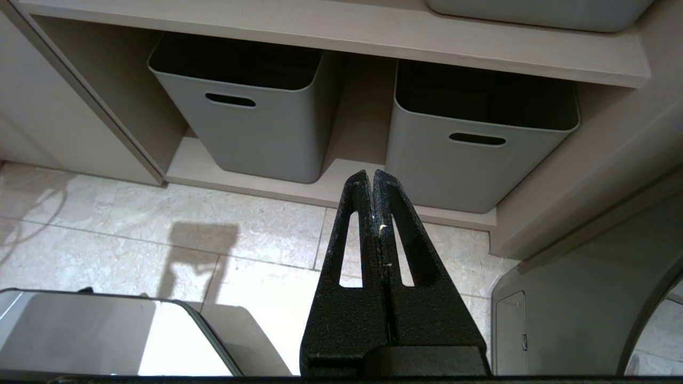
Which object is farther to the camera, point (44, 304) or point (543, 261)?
point (543, 261)

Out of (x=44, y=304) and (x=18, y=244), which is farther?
(x=18, y=244)

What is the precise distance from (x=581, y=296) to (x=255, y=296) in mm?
544

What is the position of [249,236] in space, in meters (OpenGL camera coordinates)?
(-0.206, -0.097, -0.749)

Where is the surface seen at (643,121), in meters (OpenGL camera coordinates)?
(0.320, 0.074, -0.376)

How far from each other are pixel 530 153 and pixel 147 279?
741mm

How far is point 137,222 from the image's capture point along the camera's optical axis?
760 millimetres

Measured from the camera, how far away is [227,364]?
413 millimetres

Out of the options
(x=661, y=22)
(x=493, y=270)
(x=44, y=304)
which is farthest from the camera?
(x=493, y=270)

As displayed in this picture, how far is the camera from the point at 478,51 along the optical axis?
0.384 metres

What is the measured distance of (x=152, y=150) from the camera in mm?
711

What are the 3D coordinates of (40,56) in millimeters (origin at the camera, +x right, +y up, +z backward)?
(-413, 182, -467)

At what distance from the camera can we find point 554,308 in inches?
18.52

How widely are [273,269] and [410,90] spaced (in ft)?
1.663

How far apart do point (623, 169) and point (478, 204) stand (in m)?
0.280

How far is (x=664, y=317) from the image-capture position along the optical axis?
314 millimetres

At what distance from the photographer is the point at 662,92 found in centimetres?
35.7

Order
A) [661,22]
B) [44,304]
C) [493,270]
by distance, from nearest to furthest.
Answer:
[661,22], [44,304], [493,270]

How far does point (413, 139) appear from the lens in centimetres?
52.8

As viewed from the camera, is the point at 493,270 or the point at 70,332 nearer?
the point at 70,332

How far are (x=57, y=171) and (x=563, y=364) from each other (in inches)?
41.63

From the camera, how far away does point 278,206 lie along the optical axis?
78.2 centimetres

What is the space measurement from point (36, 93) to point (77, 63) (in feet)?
0.339
